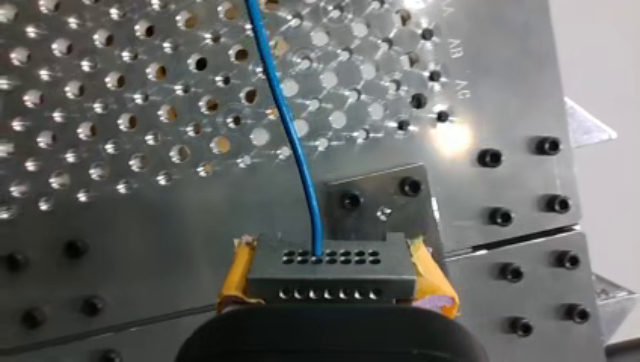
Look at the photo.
(1) What's the range from the camera to the connector near (331, 266)?
Solution: 0.112 m
(2) Depth to the point at (350, 97), please.
Solution: 0.222 m
(3) What distance separates the connector near (331, 266) from the point at (127, 98)?
Solution: 0.157 m
(4) From the camera, how far is the point at (32, 347)?
Solution: 0.233 m
(5) Need depth of the point at (462, 86) from the camera.
Solution: 0.223 m
(6) Give me the range from the camera to the point at (135, 303).
Solution: 0.231 m
(7) Going by depth from the camera, is the point at (127, 98) the nearer one relative to the point at (406, 260)?
Solution: No
